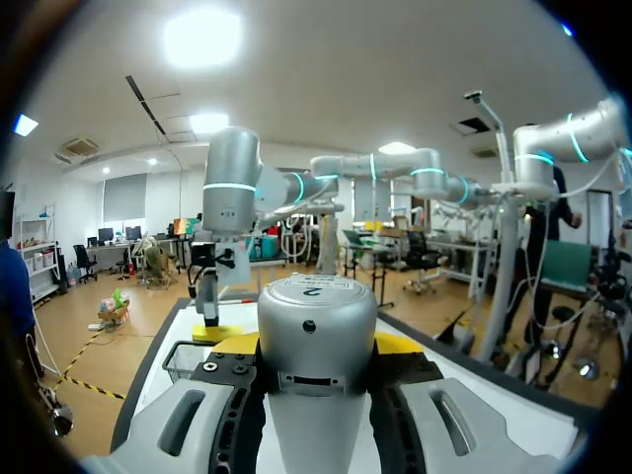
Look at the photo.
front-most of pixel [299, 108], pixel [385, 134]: pixel [299, 108]
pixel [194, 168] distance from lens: 14 feet
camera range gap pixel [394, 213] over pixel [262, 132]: 6 feet
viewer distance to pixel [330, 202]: 7 feet
